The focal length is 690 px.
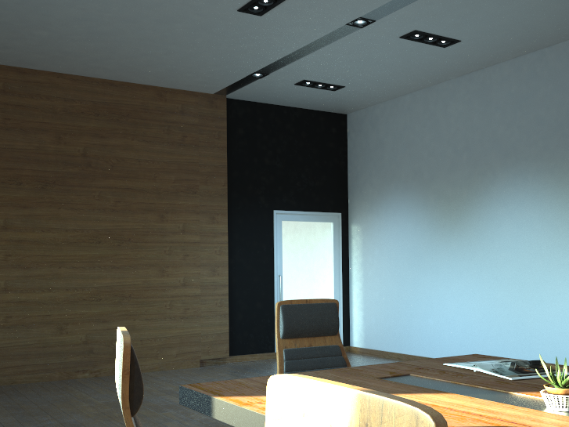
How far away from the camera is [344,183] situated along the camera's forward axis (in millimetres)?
10825

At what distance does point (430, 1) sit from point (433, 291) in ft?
13.3

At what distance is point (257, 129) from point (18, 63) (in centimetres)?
330

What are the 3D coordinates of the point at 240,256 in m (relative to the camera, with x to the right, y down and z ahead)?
(-0.62, 0.61, 9.81)

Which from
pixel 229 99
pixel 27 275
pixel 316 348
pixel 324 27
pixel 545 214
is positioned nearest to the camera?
pixel 316 348

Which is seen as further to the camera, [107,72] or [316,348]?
[107,72]

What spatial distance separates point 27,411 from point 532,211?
568 centimetres

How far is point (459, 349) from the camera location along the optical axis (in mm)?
8633

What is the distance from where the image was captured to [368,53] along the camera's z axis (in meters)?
7.92

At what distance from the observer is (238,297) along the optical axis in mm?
9735

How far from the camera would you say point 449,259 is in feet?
29.1

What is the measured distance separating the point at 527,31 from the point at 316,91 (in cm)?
313

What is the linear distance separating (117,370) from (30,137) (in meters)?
7.08

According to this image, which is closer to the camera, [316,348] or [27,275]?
[316,348]

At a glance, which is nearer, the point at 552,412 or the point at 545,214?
the point at 552,412

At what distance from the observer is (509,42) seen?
756 centimetres

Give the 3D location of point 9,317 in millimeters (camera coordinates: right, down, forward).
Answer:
(-3190, 1213, 8108)

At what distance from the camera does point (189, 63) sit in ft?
27.2

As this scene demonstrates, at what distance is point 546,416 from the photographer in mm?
2188

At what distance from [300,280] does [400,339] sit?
5.66 feet

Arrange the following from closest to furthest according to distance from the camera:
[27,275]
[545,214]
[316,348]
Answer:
1. [316,348]
2. [545,214]
3. [27,275]

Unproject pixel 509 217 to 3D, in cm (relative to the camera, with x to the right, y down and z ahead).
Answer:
(263, 5, 806)

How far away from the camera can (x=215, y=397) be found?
2.63m
